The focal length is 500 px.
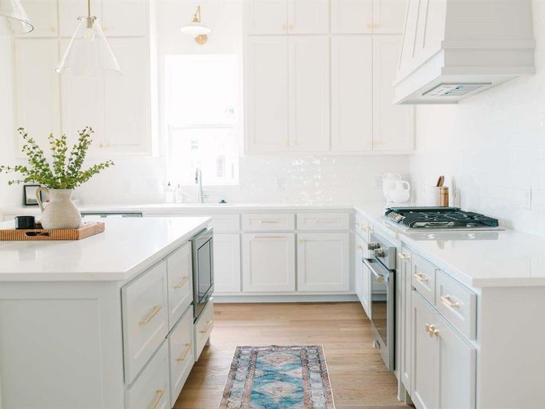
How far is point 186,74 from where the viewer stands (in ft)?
17.0

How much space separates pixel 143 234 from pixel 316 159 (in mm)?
2794

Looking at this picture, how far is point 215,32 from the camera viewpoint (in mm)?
5049

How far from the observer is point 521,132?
8.56ft

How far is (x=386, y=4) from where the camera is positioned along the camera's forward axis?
4.58m

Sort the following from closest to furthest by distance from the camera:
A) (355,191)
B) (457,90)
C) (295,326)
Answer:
1. (457,90)
2. (295,326)
3. (355,191)

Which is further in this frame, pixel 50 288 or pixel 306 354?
pixel 306 354

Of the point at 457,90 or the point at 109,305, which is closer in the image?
the point at 109,305

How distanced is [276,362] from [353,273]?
1.59 meters

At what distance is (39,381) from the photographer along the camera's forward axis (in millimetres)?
1707

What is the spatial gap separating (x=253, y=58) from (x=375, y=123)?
128cm

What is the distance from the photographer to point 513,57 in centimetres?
249

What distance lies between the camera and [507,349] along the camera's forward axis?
1.59m

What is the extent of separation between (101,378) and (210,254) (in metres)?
1.73

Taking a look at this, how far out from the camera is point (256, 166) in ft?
16.8

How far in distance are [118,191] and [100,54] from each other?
9.27 ft

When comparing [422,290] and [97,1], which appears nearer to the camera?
[422,290]

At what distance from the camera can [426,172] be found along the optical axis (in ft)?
14.4

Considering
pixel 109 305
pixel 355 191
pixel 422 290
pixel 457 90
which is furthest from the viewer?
pixel 355 191

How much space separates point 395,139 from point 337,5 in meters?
1.34

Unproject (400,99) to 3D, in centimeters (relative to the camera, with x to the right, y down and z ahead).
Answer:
(85, -69, 333)

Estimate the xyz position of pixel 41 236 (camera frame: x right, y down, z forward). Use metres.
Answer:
(-1.11, 0.15, 2.43)

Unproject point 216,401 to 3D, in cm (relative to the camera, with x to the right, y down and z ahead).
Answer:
(-30, 106, 271)
